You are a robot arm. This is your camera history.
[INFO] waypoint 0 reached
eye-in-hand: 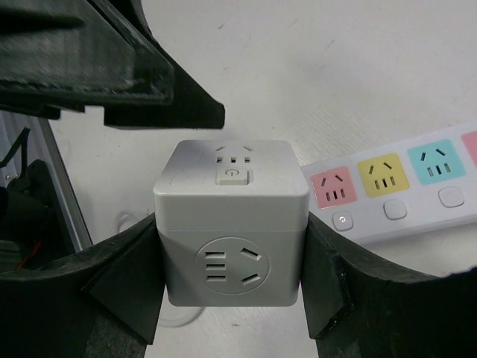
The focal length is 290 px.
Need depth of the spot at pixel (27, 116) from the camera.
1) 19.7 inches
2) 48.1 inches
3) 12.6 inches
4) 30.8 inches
1
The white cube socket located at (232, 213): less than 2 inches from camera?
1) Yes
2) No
2
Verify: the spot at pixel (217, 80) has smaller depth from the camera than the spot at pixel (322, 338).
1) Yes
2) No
2
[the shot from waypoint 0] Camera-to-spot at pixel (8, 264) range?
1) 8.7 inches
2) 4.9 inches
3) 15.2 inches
3
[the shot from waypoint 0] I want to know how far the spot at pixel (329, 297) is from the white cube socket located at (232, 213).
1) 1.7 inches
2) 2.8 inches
1
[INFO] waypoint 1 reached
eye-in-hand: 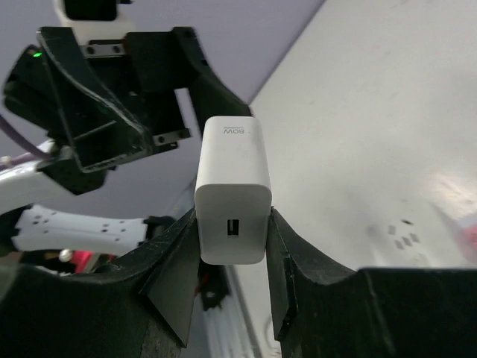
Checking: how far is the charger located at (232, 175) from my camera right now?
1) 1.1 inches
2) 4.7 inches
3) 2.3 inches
2
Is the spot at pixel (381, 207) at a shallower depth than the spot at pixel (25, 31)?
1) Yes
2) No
1
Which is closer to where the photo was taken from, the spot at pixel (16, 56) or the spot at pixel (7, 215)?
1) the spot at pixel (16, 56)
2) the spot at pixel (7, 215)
2
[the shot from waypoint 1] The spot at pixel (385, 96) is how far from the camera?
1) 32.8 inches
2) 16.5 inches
2
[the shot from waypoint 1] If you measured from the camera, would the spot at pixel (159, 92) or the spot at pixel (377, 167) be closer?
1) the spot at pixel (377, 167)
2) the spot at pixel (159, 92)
2
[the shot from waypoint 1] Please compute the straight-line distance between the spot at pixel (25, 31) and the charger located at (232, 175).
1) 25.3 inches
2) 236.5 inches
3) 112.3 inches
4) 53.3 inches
1
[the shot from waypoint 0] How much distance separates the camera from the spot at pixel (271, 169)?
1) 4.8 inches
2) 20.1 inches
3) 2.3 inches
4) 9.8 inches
1
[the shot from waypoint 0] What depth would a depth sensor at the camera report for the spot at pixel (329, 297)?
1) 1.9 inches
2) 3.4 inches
2
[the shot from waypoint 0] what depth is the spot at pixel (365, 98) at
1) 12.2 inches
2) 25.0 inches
1
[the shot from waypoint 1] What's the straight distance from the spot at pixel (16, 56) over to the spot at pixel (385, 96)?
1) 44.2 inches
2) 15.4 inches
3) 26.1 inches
3
